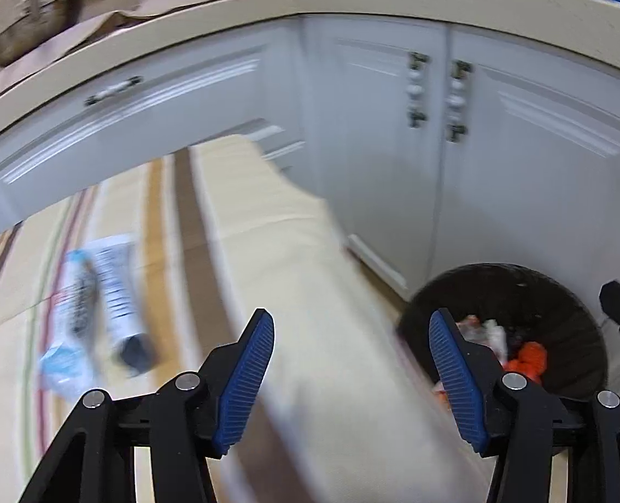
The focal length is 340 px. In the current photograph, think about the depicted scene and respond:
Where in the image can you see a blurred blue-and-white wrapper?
(73,317)

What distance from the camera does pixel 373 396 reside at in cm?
14.8

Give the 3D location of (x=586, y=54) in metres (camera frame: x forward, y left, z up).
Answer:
(0.187, -0.245, 0.178)

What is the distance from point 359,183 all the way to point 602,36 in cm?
58.8

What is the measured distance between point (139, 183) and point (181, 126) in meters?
0.32

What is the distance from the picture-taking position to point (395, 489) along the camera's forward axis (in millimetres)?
113

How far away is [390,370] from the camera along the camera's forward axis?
0.518 feet

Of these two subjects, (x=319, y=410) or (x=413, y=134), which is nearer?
(x=319, y=410)

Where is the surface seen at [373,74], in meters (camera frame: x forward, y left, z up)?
(0.508, -0.101, 0.300)

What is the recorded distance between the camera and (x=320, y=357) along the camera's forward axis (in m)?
0.17

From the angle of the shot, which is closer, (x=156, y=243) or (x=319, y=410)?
(x=319, y=410)

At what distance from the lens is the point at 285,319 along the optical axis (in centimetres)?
18.9

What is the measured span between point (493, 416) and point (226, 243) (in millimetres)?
213

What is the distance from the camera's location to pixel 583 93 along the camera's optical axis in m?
0.23

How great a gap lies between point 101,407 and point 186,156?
35.8 cm

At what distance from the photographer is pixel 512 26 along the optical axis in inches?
9.45

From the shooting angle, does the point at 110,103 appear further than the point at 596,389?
Yes

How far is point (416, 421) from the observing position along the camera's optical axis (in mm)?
135
